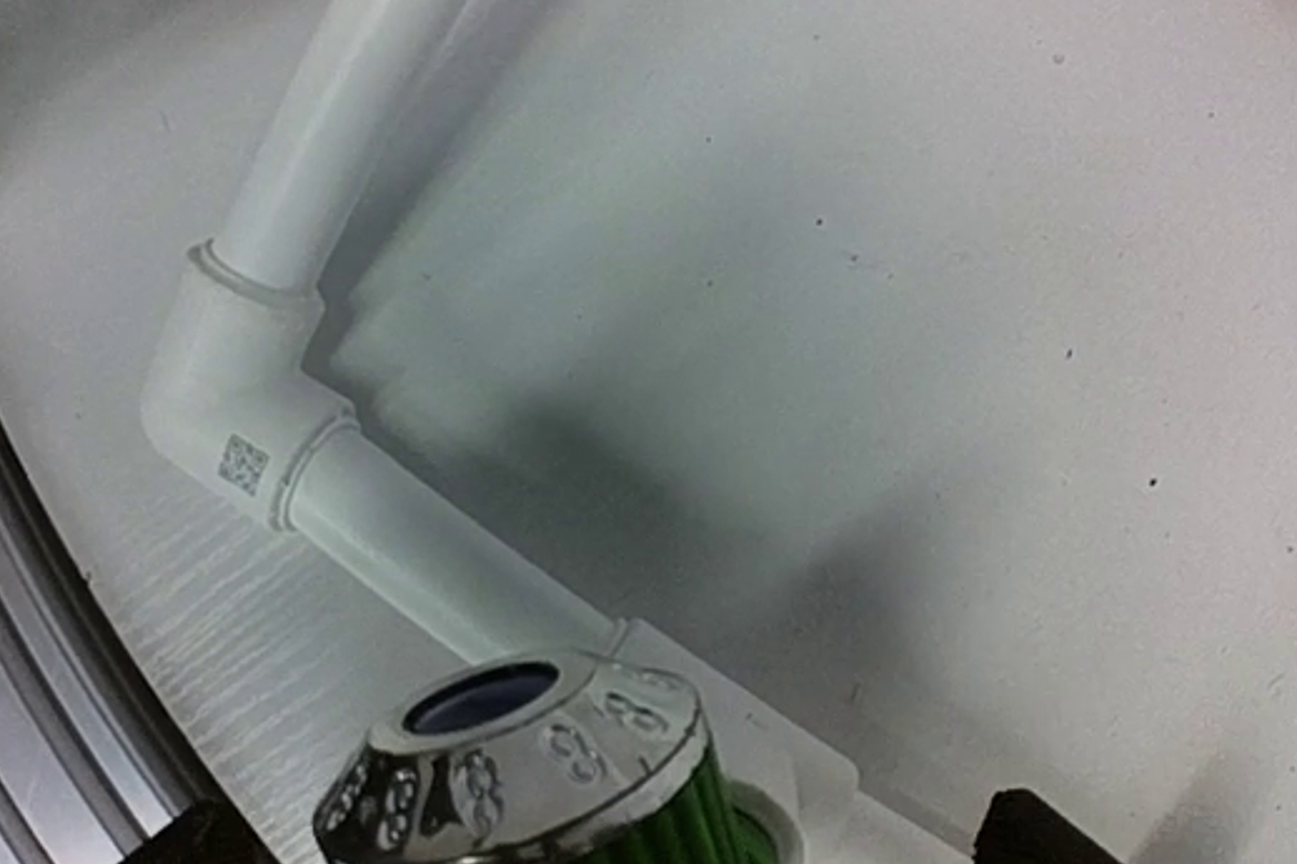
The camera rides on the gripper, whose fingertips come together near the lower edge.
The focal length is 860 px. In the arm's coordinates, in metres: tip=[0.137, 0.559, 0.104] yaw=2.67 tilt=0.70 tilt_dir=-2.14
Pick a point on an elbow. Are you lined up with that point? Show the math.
Elbow: pixel (234, 354)
Going straight down, the gripper lands at: (634, 849)
Offset right in the image ≈ -0.075 m
Offset up in the image ≈ 0.079 m
Image right, in the arm's axes = (cos(yaw), sin(yaw)) = (cos(2.67), sin(2.67)) = (-0.891, 0.454)
Image up, in the arm's axes = (-sin(yaw), cos(yaw)) = (-0.454, -0.891)
Move = offset right × image right + offset up × image up = -0.075 × (-0.891, 0.454) + 0.079 × (-0.454, -0.891) = (0.031, -0.104) m
Goal = tip + move = (0.137, 0.559) + (0.031, -0.104) = (0.168, 0.455) m
Distance to move = √(0.031² + (-0.104)²) = 0.109 m
Lined up (within 0.02 m)? 0.109 ≥ 0.02, so no
